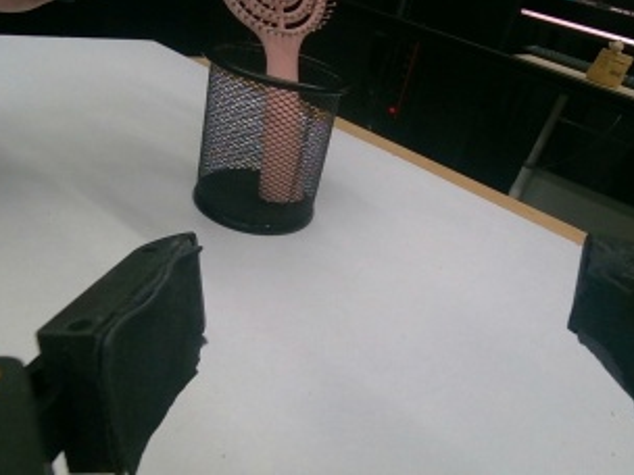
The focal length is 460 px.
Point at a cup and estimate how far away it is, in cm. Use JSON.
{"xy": [265, 144], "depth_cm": 25.9}
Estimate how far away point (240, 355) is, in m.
0.202
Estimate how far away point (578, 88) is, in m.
1.018
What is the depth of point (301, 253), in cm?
28.4
